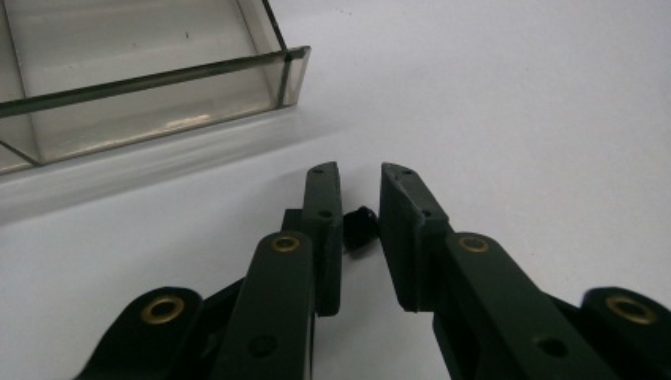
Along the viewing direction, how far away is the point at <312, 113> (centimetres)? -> 12.2 cm.
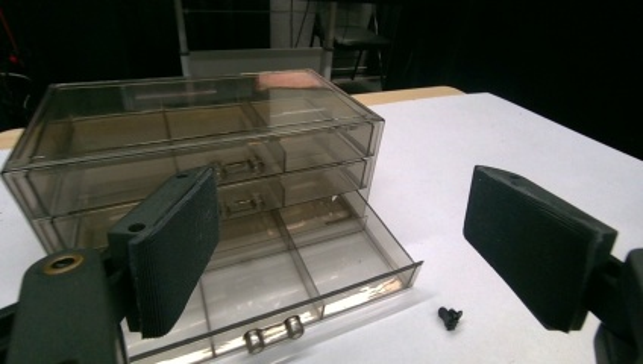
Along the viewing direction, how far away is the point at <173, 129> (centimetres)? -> 28.7 cm.
